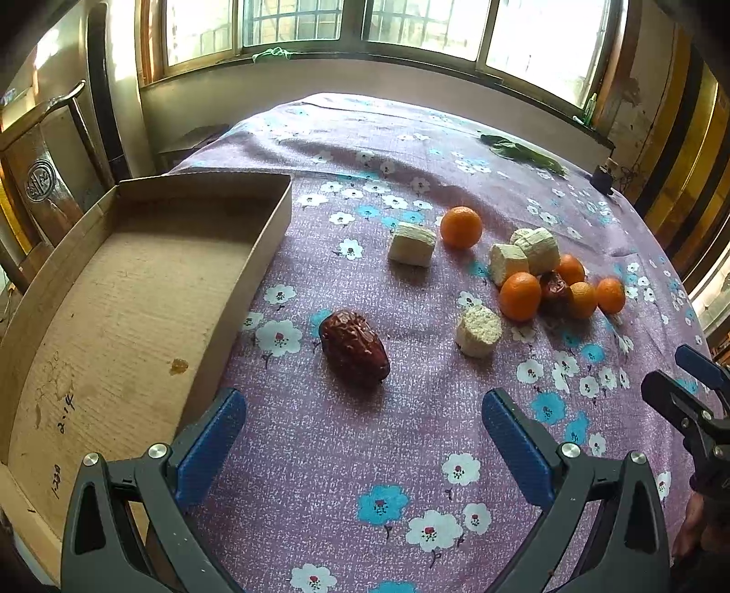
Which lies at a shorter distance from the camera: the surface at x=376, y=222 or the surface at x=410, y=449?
surface at x=410, y=449
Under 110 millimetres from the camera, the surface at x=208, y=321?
No
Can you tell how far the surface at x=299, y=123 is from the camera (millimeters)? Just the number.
405
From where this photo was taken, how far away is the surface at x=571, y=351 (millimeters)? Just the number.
177
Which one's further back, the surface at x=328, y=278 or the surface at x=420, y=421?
surface at x=328, y=278
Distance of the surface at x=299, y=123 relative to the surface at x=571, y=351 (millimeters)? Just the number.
508
